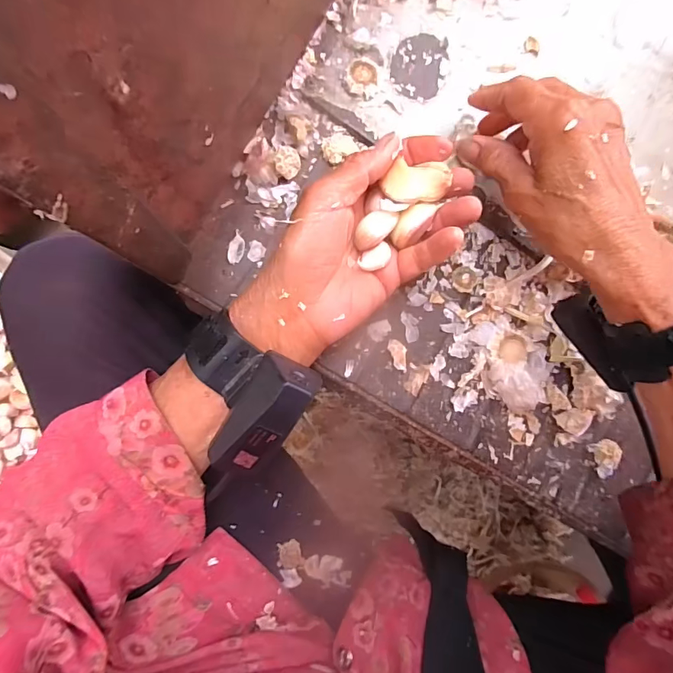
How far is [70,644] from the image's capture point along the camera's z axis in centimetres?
22.8

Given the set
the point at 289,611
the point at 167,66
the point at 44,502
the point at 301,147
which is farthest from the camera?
the point at 289,611

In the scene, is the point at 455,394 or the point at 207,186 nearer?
the point at 207,186

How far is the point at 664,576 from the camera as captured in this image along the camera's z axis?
26.1 centimetres

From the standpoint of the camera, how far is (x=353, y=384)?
30.5 centimetres

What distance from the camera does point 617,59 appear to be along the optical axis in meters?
0.344

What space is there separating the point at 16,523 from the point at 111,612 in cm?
8.0

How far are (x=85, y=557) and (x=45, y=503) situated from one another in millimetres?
37

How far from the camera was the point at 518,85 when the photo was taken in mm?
254

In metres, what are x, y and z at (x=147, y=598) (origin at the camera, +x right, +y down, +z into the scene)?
(-0.132, 0.184, 0.302)

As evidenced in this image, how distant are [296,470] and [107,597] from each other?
14.2cm

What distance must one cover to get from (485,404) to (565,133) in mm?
186

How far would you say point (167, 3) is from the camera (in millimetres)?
137

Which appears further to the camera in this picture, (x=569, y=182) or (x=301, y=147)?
(x=301, y=147)

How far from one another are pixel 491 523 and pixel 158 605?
64.5 centimetres

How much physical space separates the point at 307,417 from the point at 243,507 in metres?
0.324

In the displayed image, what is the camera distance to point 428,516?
683 mm

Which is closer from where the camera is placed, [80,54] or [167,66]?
[80,54]

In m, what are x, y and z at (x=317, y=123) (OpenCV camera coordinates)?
(-0.014, -0.152, 0.309)

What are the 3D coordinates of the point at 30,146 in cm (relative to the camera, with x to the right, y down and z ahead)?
(-8.4, -5.2, 11.8)

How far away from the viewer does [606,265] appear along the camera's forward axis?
234 millimetres

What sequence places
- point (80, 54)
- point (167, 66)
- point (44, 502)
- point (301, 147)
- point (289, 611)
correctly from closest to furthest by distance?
1. point (80, 54)
2. point (167, 66)
3. point (44, 502)
4. point (301, 147)
5. point (289, 611)

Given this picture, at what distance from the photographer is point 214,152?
246 mm
